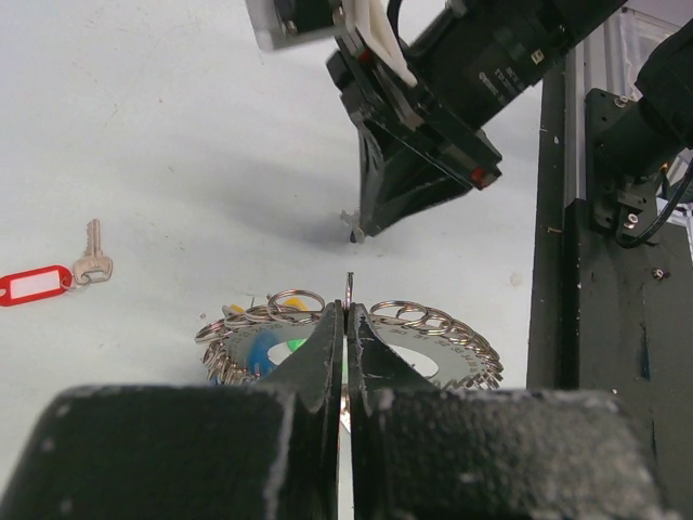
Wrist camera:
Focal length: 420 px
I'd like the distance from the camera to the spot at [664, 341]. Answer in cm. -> It's roughly 36.2 centimeters from the lens.
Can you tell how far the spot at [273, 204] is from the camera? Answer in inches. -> I'd say 14.1 inches.
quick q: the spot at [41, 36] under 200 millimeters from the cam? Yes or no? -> no
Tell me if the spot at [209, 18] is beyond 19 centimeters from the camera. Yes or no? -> yes
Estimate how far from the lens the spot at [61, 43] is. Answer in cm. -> Maybe 39.4 centimeters.
